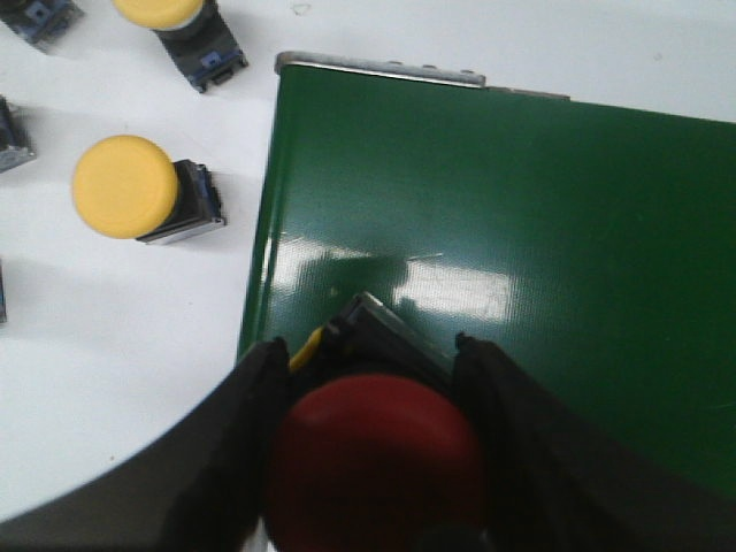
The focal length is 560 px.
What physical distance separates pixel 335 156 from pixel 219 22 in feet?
0.287

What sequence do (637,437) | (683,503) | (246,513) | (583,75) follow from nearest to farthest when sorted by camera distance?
(683,503) < (246,513) < (637,437) < (583,75)

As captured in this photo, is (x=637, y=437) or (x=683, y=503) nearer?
(x=683, y=503)

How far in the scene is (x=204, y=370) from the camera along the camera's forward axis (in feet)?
0.912

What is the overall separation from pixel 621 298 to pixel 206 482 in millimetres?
181

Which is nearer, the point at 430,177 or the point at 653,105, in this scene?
the point at 430,177

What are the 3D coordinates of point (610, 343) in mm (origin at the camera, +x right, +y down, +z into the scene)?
(90, 34, 211)

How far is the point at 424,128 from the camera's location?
21.5cm

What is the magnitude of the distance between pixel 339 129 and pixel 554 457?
6.33 inches

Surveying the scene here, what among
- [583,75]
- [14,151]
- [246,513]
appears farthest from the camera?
[583,75]

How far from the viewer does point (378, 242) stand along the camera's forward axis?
0.213 m

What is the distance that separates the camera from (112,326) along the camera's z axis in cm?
27.9

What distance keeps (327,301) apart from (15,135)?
0.175 m

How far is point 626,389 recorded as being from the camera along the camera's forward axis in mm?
210

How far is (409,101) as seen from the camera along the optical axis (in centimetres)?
21.5

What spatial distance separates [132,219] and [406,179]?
102mm

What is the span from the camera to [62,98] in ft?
0.934

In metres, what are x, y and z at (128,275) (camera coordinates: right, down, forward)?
(-0.119, 0.012, 0.280)

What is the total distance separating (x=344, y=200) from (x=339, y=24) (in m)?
0.121

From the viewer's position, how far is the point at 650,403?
0.210 meters

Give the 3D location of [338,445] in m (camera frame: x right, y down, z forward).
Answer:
(-0.005, 0.032, 0.092)

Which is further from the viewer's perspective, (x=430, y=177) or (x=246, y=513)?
(x=430, y=177)

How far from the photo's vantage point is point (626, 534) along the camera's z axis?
6.0cm
